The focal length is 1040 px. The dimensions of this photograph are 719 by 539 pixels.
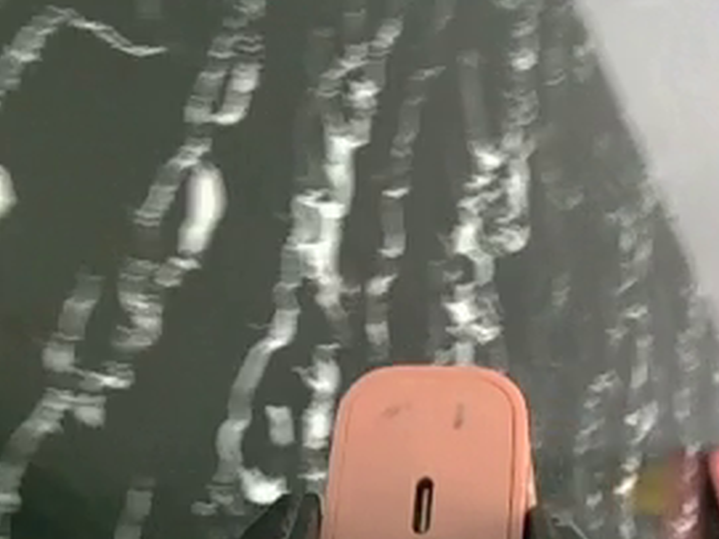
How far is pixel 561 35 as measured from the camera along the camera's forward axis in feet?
1.929

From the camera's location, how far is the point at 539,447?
0.466 m

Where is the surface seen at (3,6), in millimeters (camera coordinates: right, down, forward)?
(-76, -56, 237)

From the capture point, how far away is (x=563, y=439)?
1.628ft

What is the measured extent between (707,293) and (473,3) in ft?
1.457

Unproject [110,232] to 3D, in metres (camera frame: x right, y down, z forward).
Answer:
(-0.059, -0.008, 0.253)

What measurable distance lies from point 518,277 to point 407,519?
0.352 metres

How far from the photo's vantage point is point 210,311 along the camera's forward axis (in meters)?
0.280

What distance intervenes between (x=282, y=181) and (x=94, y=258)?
0.285 ft

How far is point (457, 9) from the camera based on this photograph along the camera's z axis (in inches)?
18.29

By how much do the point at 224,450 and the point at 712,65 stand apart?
483 mm

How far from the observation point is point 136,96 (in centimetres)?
26.9

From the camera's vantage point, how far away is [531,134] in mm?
524

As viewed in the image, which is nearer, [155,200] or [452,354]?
[155,200]

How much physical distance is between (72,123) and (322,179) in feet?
0.351

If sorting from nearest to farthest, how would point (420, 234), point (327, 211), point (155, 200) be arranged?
point (155, 200), point (327, 211), point (420, 234)

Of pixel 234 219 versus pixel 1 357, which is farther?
pixel 234 219

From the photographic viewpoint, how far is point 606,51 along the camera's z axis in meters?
0.657

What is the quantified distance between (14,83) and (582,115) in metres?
0.422

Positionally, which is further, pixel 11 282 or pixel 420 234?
pixel 420 234

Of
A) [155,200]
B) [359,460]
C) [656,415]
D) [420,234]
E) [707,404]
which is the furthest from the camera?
[707,404]

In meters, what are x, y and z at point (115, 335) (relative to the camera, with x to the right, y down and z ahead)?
(-0.057, 0.016, 0.247)

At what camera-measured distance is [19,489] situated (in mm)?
214
